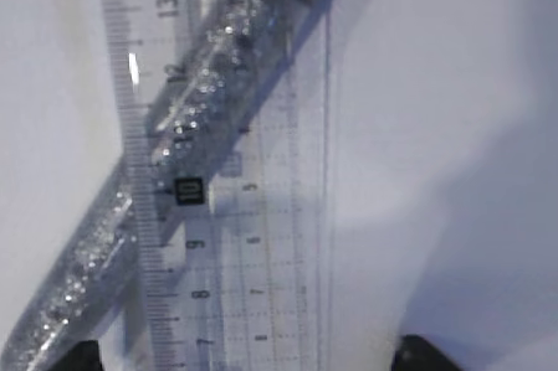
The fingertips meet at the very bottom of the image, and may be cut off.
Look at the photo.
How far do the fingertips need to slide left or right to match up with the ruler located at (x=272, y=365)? Right by 0.6 cm
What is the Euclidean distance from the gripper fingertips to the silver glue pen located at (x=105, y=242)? Approx. 3.5 cm
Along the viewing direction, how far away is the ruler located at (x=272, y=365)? Approx. 12.3 cm
